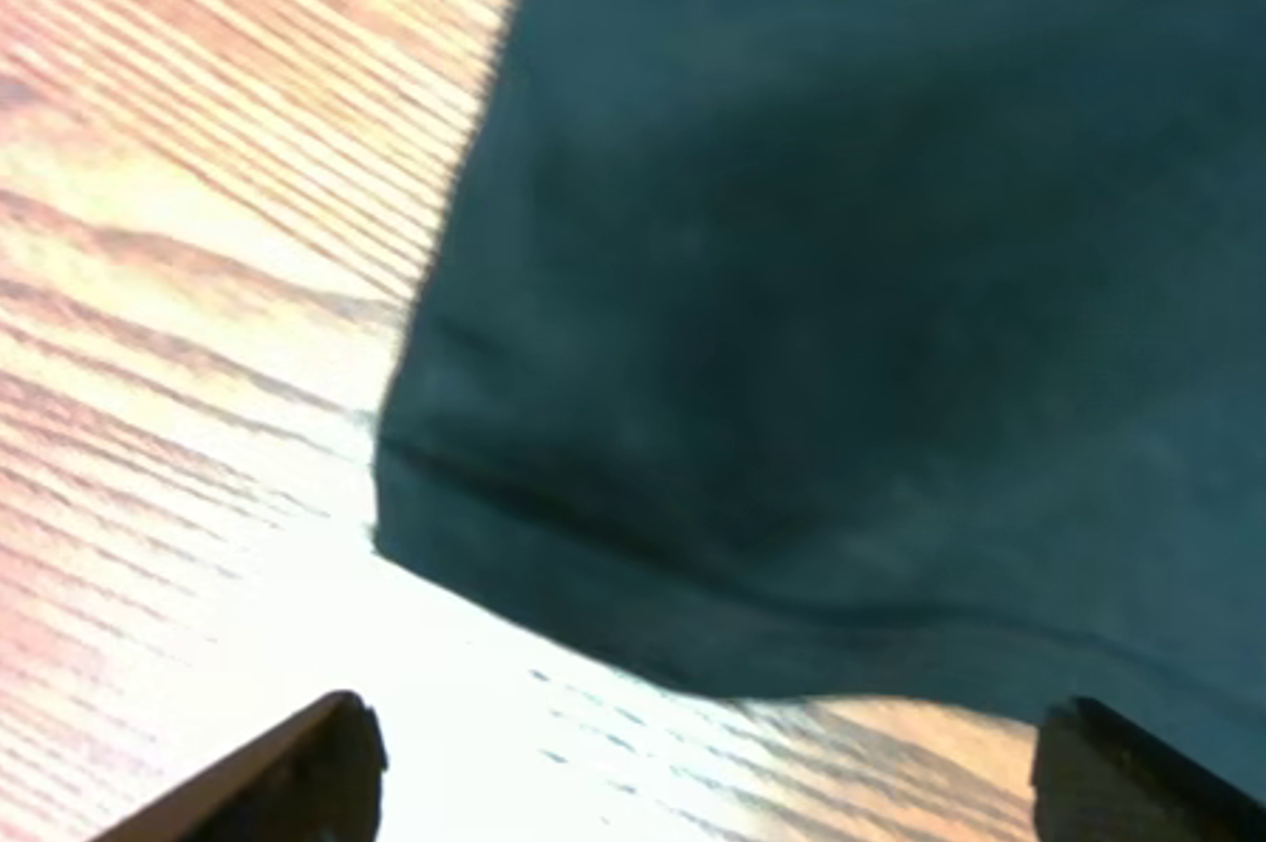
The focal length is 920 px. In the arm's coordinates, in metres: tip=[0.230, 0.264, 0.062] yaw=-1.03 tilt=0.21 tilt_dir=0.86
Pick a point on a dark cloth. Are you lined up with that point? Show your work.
Dark cloth: at (1013, 365)
Going straight down, the gripper lands at: (735, 511)
Gap right in the picture ≈ 0.047 m
Gap up in the picture ≈ 0.028 m
Picture right, in the arm's axes = (cos(yaw), sin(yaw)) = (cos(-1.03), sin(-1.03)) = (0.515, -0.857)
Picture up, in the arm's axes = (-sin(yaw), cos(yaw)) = (0.857, 0.515)
Move = gap right × picture right + gap up × picture up = 0.047 × (0.515, -0.857) + 0.028 × (0.857, 0.515) = (0.048, -0.026) m
Goal = tip + move = (0.230, 0.264) + (0.048, -0.026) = (0.278, 0.238) m
Length of the move = √(0.048² + (-0.026)²) = 0.055 m
Lined up (within 0.02 m)? 0.055 ≥ 0.02, so no
